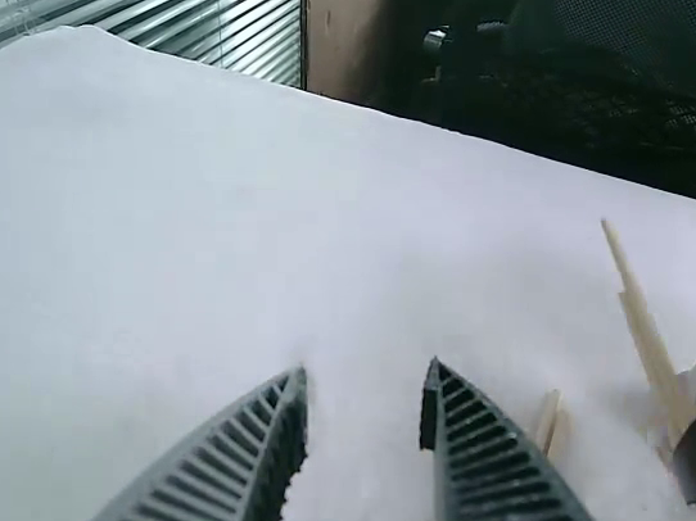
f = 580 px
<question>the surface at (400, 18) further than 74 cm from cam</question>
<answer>yes</answer>
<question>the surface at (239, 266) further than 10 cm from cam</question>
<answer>yes</answer>
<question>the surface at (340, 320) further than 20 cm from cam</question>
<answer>yes</answer>
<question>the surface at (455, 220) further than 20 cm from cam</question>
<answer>yes</answer>
